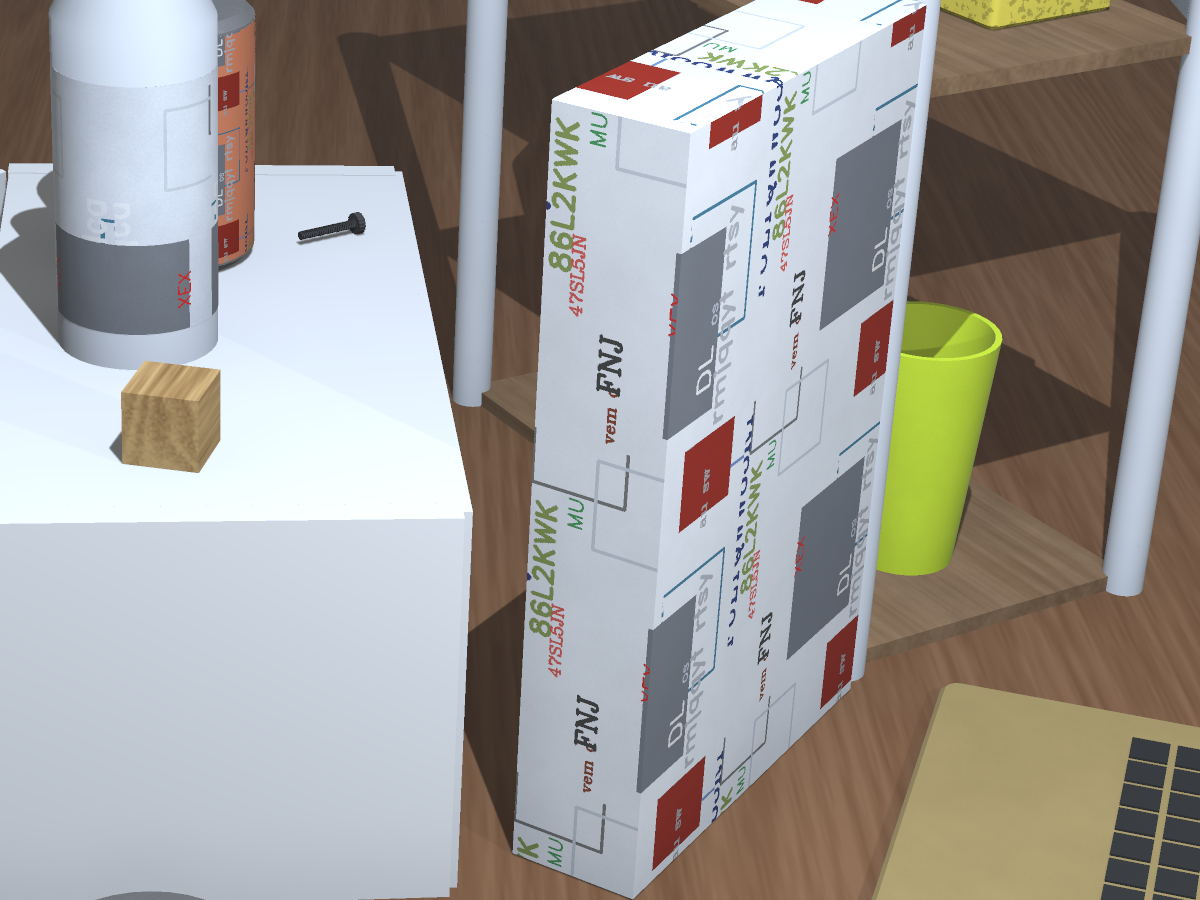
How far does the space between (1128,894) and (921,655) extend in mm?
208

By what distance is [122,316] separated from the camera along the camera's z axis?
1079mm

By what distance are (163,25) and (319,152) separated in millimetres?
761

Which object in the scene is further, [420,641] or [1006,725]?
[1006,725]

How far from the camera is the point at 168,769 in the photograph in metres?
1.020

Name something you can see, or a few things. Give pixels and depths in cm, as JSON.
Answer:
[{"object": "box", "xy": [706, 419], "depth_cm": 100.5}, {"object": "block", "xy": [171, 416], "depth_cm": 100.4}]

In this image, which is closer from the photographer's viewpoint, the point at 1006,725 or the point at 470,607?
the point at 1006,725

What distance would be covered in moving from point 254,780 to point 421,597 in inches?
3.80

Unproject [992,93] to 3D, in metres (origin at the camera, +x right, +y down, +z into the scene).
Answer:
(0.280, -0.254, 1.985)

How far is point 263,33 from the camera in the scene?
201.3 centimetres

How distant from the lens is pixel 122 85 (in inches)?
40.90

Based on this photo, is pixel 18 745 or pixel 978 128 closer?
pixel 18 745

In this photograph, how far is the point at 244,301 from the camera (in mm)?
1157

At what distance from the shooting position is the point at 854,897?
1.076m

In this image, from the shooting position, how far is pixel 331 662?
3.311 ft

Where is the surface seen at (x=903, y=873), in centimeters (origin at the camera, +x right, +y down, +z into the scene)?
(11.7, 16.3, 107.2)

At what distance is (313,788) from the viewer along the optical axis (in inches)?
40.62

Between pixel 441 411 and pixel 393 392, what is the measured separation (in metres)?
0.025
